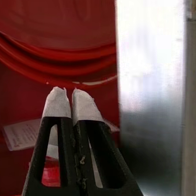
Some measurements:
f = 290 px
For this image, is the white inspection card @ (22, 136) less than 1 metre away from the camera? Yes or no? Yes.
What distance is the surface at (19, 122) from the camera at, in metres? 0.586 metres.
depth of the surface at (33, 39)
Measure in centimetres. 45.7 centimetres.
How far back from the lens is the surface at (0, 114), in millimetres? 590 millimetres.
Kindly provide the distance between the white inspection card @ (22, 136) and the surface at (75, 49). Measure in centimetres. 17.9 centimetres.
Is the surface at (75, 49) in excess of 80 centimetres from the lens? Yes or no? No.
